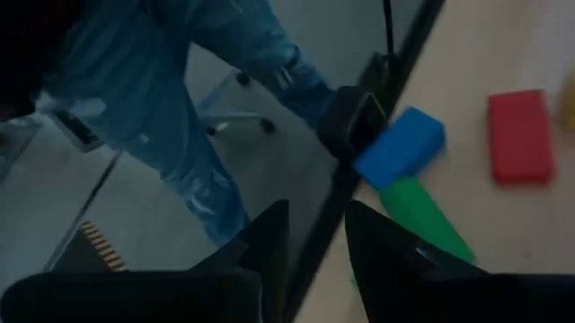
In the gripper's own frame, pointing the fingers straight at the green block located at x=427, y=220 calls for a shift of 72 mm right and 38 mm down.
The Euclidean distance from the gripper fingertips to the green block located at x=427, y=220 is 98 mm.
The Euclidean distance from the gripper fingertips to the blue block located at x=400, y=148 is 115 mm.
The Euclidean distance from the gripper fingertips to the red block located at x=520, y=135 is 159 mm.
